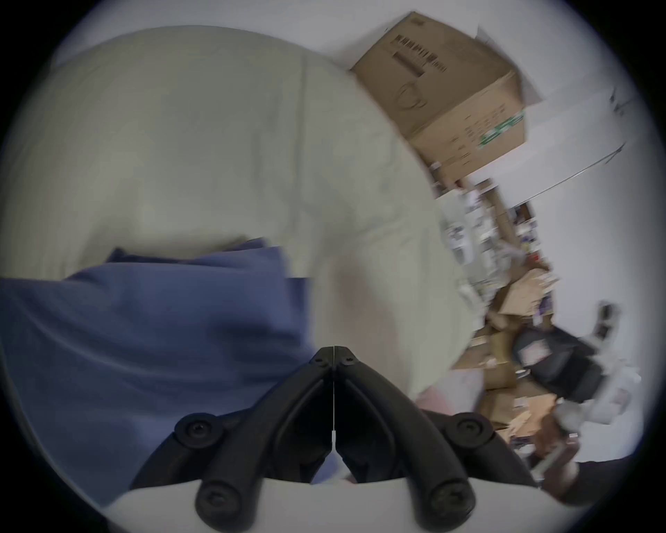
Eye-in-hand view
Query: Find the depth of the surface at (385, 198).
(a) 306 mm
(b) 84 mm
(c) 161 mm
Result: a
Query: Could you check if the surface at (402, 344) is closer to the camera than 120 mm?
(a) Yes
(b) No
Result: b
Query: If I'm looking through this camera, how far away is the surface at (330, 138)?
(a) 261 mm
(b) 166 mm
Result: a
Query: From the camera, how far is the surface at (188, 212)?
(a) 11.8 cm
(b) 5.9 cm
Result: a
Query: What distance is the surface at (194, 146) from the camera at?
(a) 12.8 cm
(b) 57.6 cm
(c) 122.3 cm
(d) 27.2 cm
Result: a
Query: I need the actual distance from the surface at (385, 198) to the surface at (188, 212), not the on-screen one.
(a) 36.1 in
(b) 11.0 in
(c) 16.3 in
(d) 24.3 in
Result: b
